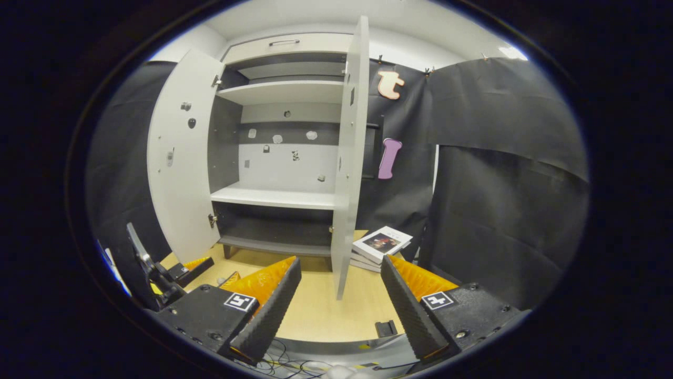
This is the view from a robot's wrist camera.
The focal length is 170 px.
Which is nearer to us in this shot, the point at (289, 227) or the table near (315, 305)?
The table near (315, 305)
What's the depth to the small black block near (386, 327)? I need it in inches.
15.5 inches
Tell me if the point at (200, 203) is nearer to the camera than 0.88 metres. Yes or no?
Yes
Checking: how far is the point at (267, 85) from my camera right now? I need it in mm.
396 millimetres
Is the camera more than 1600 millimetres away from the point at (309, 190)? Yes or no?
No
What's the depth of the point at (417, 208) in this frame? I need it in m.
1.159 metres
